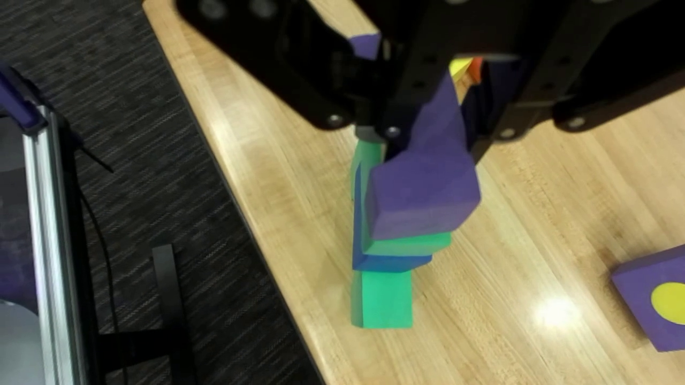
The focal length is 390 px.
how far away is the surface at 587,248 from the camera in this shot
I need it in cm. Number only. 32.4
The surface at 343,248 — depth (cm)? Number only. 31.5
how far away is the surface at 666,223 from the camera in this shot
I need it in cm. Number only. 33.1
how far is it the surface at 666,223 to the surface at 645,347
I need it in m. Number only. 0.105
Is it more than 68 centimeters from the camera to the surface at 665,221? no
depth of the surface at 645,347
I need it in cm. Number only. 30.4
